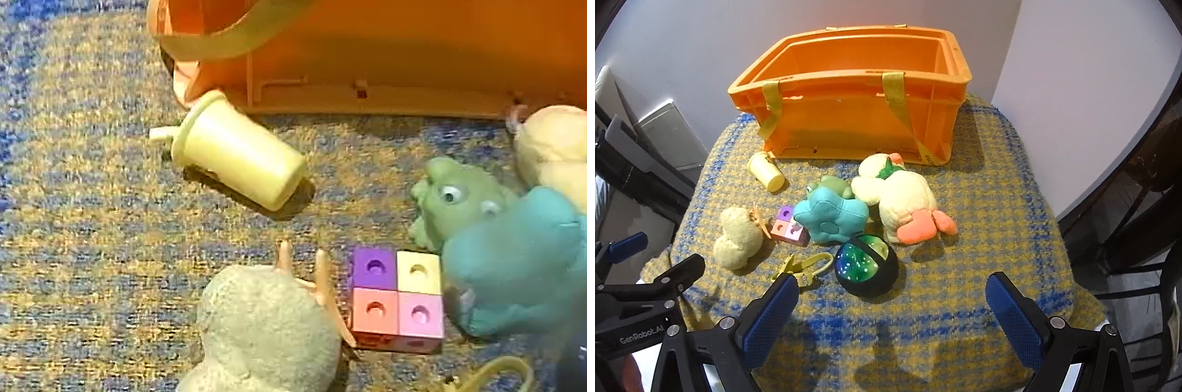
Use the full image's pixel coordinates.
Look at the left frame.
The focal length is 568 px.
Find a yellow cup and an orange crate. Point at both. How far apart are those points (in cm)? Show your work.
Yellow cup: pixel (241, 149), depth ≈ 24.0 cm
Orange crate: pixel (412, 43), depth ≈ 24.9 cm
Gap across the image ≈ 10.4 cm
Depth gap = 24.9 - 24.0 = 0.9 cm
Straight-line distance = √(gap across the image² + depth gap²) = √(10.4² + 0.9²) = 10.4 cm
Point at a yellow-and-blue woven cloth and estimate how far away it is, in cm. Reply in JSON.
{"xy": [79, 228], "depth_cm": 26.0}
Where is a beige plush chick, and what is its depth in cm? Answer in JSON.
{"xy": [255, 370], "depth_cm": 19.7}
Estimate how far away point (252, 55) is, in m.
0.263
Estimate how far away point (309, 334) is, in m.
0.198
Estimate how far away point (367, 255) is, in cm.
23.3
